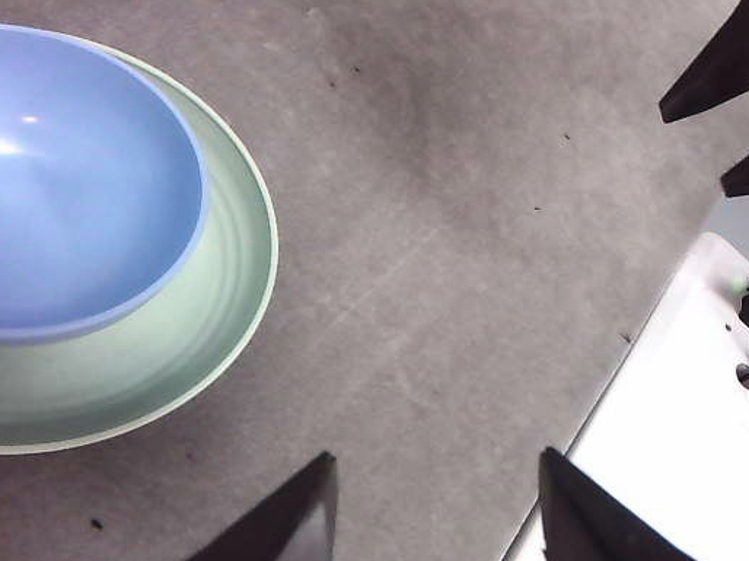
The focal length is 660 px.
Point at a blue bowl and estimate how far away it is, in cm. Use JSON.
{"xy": [85, 179], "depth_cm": 27.7}
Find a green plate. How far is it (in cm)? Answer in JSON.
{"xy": [88, 389], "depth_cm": 25.6}
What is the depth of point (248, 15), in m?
0.399
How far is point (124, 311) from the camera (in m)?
0.253
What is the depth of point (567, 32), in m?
0.550
